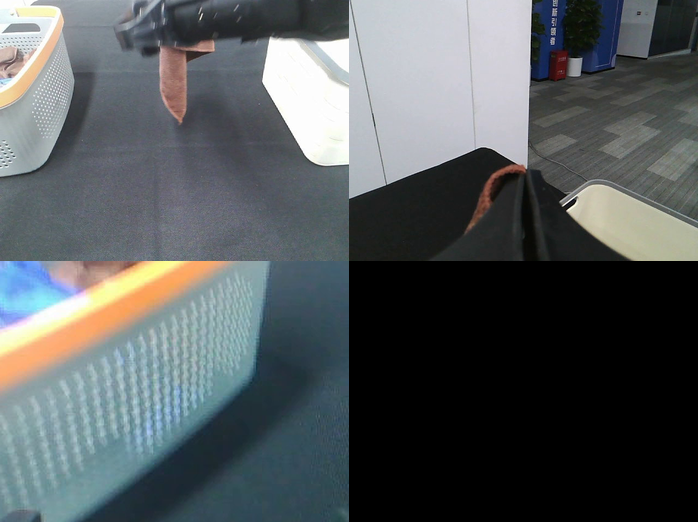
distance camera to the point at (120, 261) = 585 millimetres.
camera distance difference the point at (223, 473) vs the grey basket at (98, 305) = 119 millimetres.
measured depth of the point at (26, 334) = 313 millimetres.
